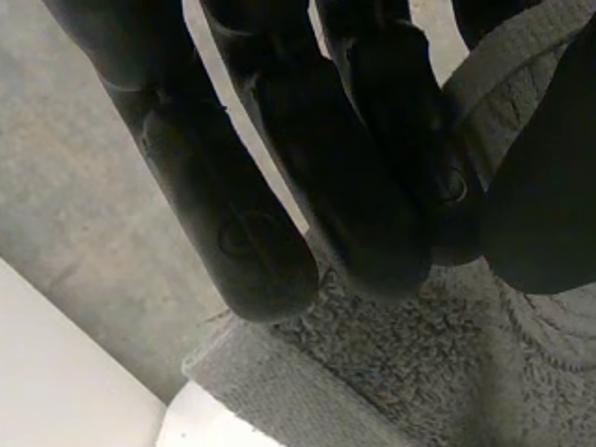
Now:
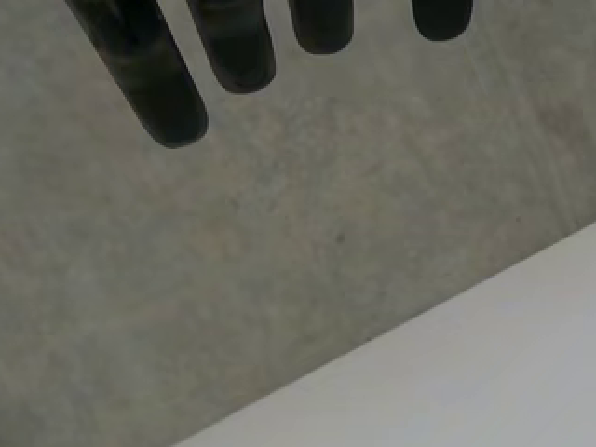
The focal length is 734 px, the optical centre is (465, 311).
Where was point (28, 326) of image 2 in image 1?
[106, 210]
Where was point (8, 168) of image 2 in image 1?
[43, 44]
